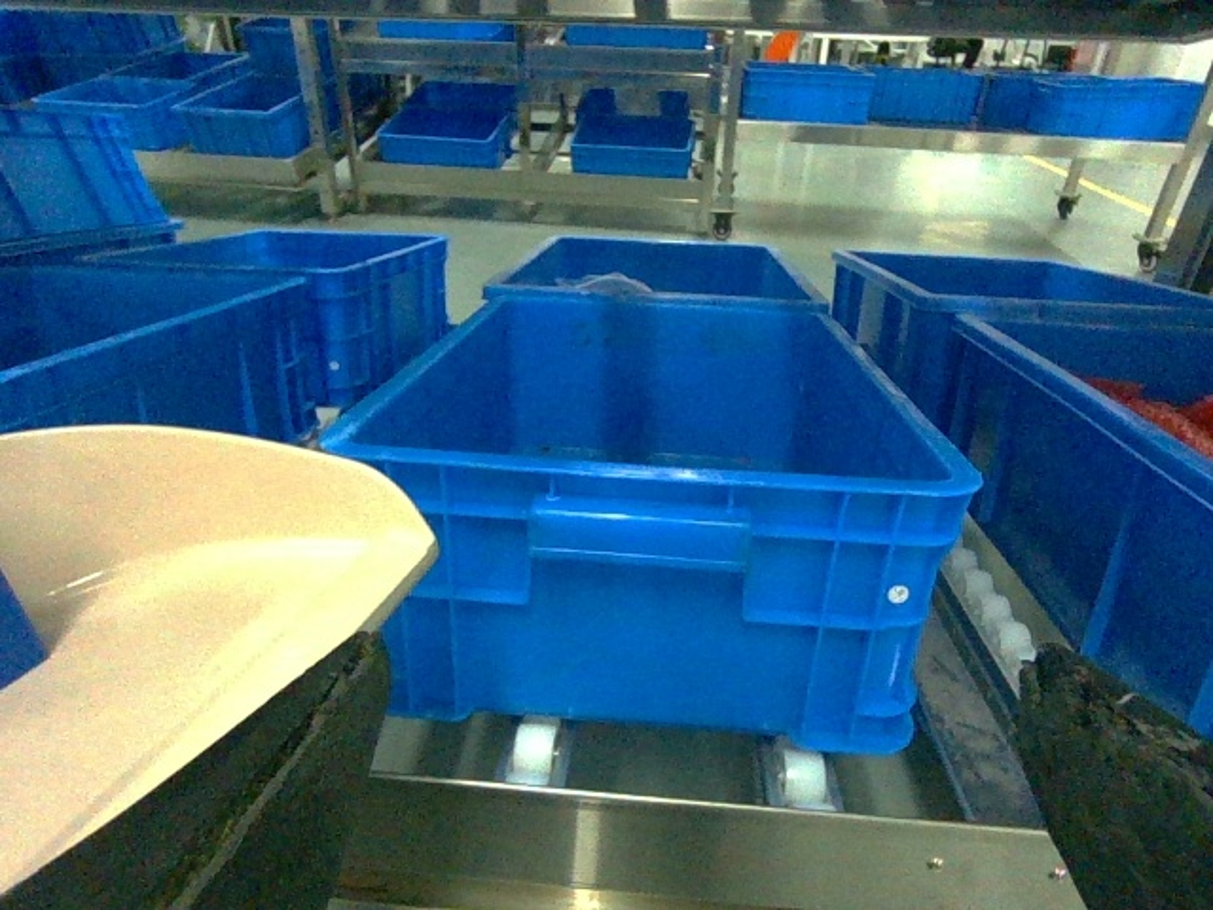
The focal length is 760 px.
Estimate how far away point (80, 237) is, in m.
1.003
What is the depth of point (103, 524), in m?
0.289
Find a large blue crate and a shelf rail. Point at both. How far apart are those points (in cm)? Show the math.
Large blue crate: pixel (664, 512), depth ≈ 35.1 cm
Shelf rail: pixel (719, 833), depth ≈ 35.6 cm
Gap across the image ≈ 15.4 cm
Depth gap = 35.6 − 35.1 = 0.5 cm
Total distance = √(gap across the image² + depth gap²) = √(15.4² + 0.5²) = 15.4 cm
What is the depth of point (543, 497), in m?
0.357
